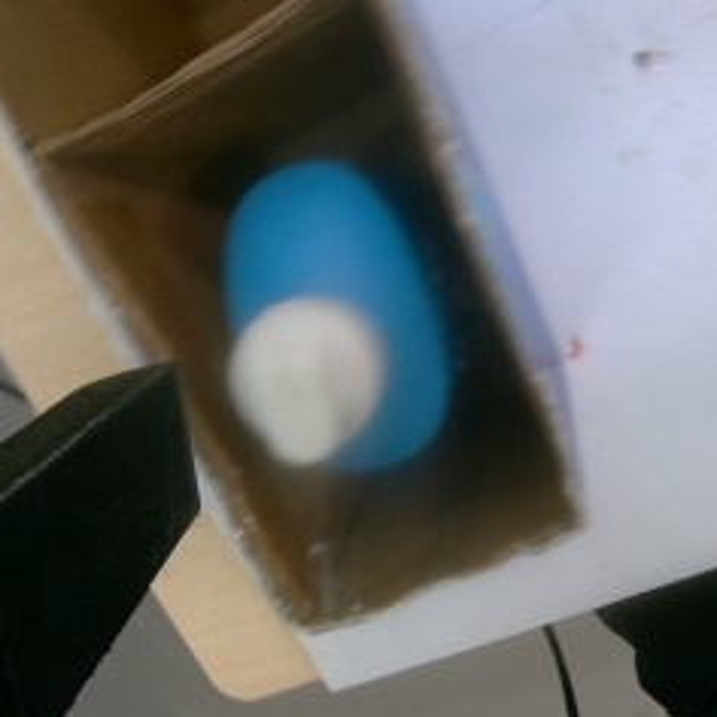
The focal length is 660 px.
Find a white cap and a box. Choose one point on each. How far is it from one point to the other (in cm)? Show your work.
White cap: at (308, 356), depth ≈ 13.5 cm
Box: at (165, 98), depth ≈ 16.5 cm
Difference in the image plane ≈ 7.8 cm
Depth difference = 16.5 − 13.5 = 3.0 cm
Straight-line distance = √(difference in the image plane² + depth difference²) = √(7.8² + 3.0²) = 8.4 cm
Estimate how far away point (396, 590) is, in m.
0.194
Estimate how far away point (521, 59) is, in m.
0.297
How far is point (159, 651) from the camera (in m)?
1.147
